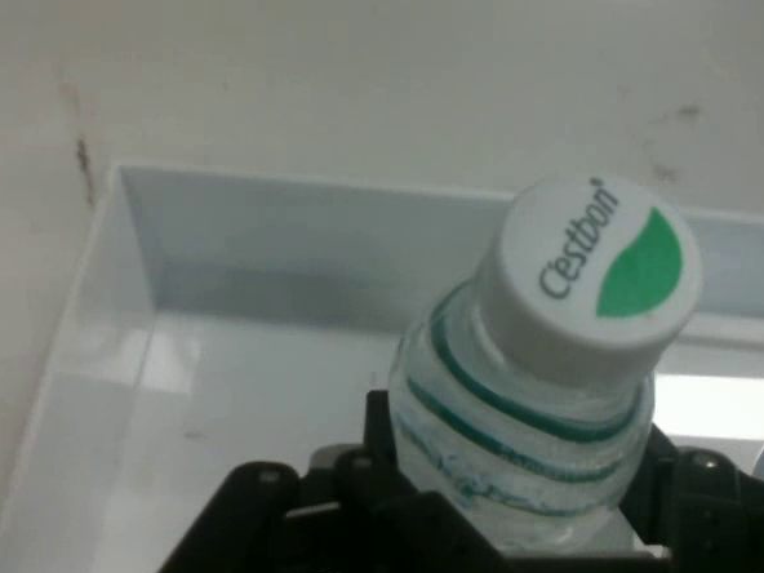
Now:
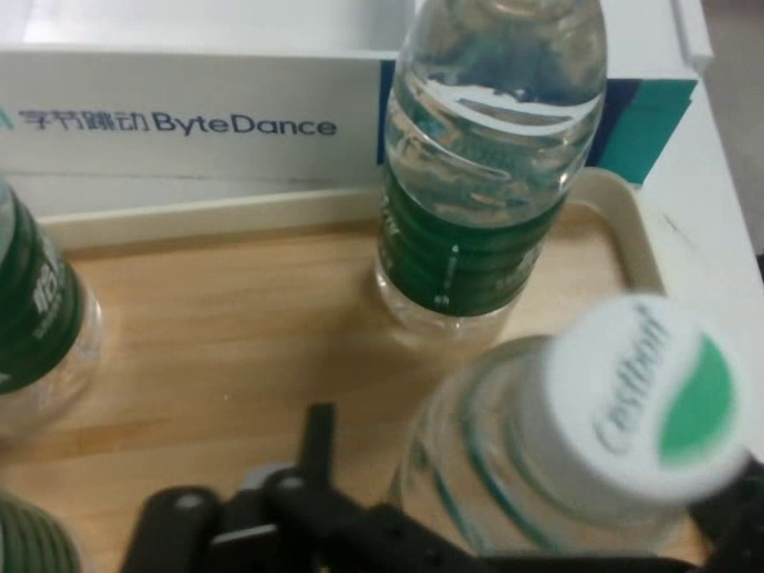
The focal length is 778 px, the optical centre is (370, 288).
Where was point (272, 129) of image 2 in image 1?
out of view
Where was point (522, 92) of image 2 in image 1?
out of view
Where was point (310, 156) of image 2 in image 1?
out of view
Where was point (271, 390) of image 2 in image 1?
out of view
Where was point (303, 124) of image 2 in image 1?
out of view
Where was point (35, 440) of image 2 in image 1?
out of view
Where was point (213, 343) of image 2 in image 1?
out of view
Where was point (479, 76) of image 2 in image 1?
out of view
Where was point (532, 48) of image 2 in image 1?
out of view
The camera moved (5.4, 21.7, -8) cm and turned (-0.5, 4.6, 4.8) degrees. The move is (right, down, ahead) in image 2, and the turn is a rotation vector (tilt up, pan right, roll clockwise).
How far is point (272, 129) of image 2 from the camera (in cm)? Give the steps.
Same point in image 1: out of view, so can't triangulate
Depth: about 31.6 cm
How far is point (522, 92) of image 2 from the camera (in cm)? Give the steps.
Same point in image 1: out of view, so can't triangulate
Depth: about 19.5 cm
